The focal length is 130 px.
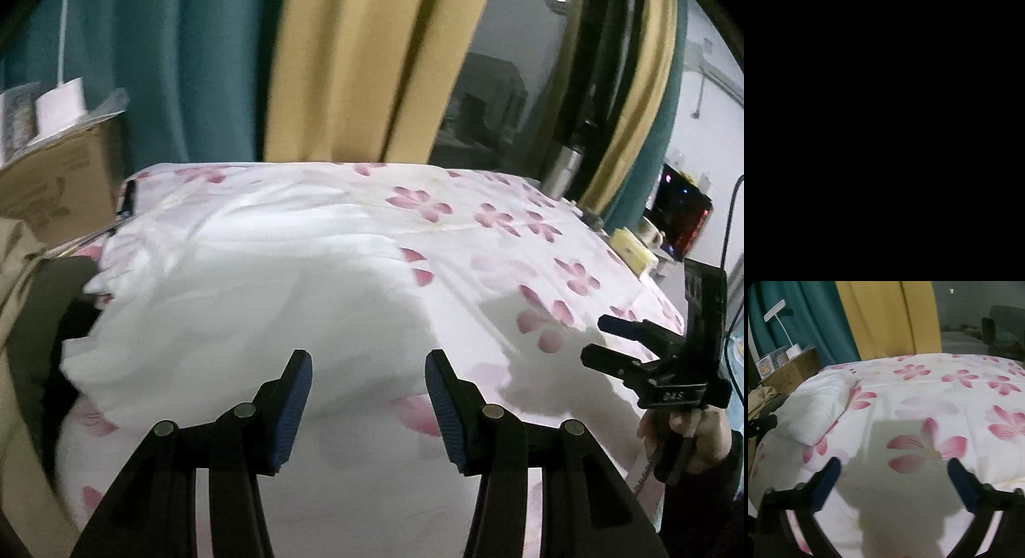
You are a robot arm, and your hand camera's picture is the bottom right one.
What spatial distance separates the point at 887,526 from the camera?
0.331 feet

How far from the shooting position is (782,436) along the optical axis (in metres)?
0.25

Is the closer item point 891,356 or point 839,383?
point 839,383

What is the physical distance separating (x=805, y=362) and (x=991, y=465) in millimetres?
648

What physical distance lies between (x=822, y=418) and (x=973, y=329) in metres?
0.76

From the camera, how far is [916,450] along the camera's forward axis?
0.531ft

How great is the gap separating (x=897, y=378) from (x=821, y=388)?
184 mm

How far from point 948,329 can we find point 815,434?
69.4cm

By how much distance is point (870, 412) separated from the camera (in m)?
0.24

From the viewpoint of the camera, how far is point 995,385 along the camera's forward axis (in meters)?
0.21

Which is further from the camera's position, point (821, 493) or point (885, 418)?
point (885, 418)

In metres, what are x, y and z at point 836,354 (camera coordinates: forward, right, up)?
(0.478, -0.214, 0.278)

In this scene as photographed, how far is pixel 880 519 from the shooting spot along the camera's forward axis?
0.11m

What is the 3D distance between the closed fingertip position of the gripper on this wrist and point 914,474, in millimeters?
34

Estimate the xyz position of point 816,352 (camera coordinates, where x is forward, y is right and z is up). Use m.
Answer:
(0.502, -0.340, 0.321)

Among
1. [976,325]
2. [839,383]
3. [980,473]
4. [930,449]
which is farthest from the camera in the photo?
[976,325]

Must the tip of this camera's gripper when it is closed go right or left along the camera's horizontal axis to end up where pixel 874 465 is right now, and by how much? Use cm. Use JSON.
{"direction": "left", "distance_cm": 2.5}

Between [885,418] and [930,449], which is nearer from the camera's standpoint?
[930,449]

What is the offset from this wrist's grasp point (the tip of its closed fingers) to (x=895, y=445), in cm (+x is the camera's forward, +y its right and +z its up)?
(4.8, 0.3, 0.5)

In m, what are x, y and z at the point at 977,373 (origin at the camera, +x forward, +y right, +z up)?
(0.265, 0.232, 0.123)

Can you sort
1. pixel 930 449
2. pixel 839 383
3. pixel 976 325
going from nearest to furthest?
pixel 930 449, pixel 839 383, pixel 976 325

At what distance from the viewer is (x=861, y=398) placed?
0.28 m

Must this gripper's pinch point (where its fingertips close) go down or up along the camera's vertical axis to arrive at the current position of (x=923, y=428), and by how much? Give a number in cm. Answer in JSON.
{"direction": "up", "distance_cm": 2.7}

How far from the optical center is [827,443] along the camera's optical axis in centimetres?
20.7

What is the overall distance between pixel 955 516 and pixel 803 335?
777mm

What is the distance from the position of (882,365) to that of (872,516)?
419 millimetres

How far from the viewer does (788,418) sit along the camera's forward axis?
0.22 meters
